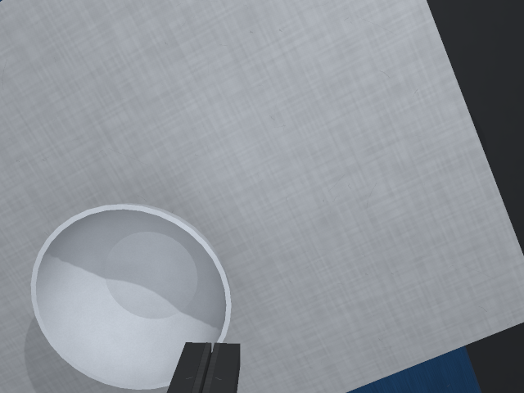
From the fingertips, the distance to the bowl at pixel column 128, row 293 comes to 0.133 meters.
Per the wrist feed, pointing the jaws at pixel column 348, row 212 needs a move up.
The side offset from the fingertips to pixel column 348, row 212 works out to 0.074 meters to the right.
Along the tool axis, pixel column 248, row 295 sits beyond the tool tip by 0.107 meters.
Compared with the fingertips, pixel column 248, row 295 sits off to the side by 0.007 meters to the right.
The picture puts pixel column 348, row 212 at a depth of 0.235 meters.
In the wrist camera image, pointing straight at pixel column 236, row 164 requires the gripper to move up.
